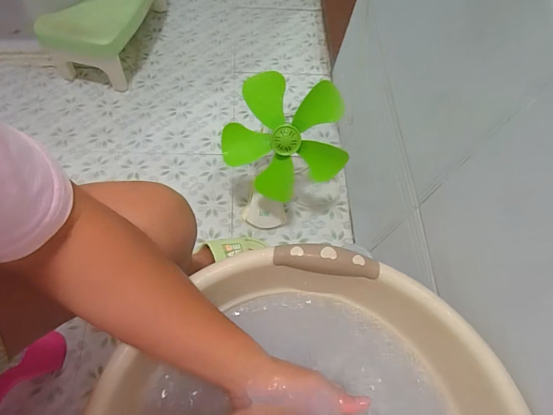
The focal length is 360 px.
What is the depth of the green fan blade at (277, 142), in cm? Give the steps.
Edges: (281, 73), (281, 203)
Actual size ≈ 24.7 cm
Apparent size = 203 − 73 = 130 px
Distance from the camera = focal length × actual size ÷ apparent size = 360 × 24.7 ÷ 130 = 68.4 cm
